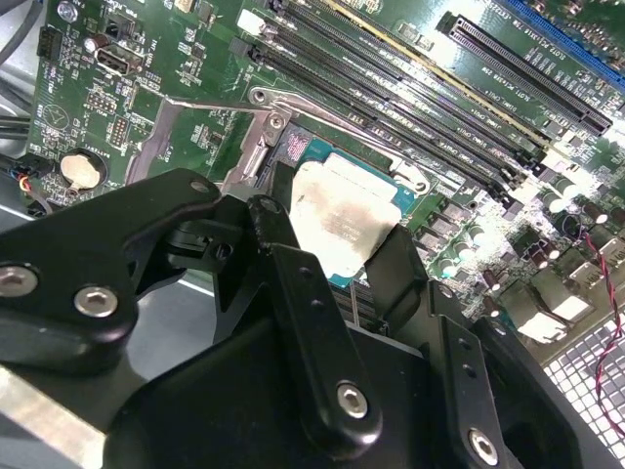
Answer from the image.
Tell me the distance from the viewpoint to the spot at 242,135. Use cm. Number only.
19.3
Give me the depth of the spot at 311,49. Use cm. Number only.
16.9
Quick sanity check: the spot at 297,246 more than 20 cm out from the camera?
no
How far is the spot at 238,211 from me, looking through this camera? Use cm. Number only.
11.7
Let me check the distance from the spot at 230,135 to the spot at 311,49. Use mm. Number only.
57
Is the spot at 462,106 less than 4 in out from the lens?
no
